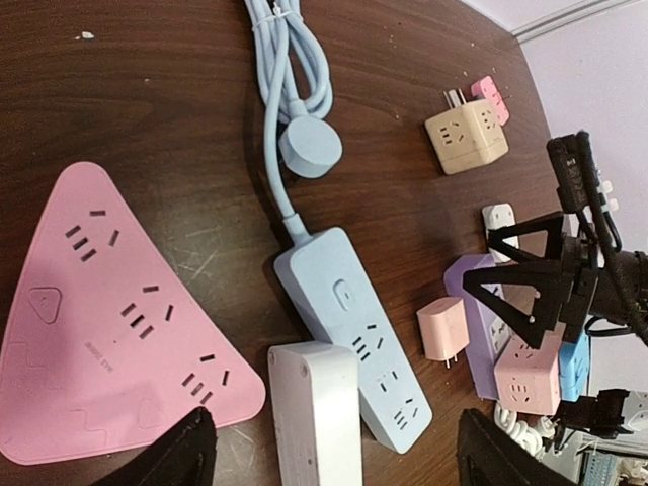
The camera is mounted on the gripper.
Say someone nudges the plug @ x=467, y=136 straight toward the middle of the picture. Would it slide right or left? left
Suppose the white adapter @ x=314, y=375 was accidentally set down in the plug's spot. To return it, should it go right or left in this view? left
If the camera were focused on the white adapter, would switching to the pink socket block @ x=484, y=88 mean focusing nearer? no
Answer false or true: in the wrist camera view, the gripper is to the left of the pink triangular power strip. false
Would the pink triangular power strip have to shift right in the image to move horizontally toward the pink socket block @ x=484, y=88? yes
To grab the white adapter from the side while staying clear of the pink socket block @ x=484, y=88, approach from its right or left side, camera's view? left
